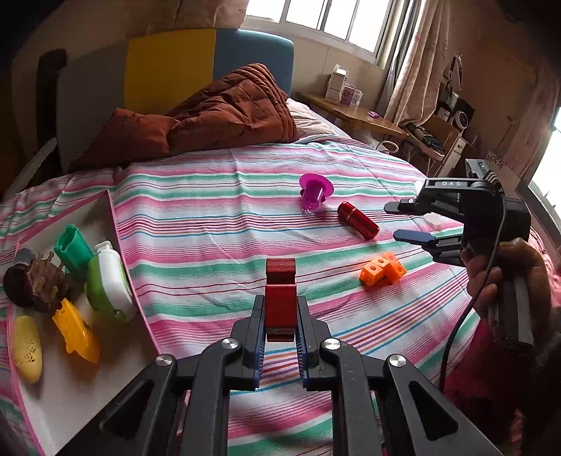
**How far off is the bedspread located at (210, 224) from whoever took this picture?**
26.6 centimetres

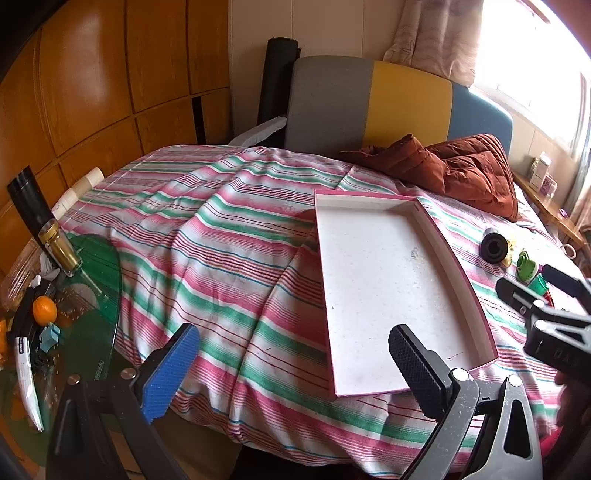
**How far off is the spot at pixel (437, 379) from whoever took this picture?**
6.0 centimetres

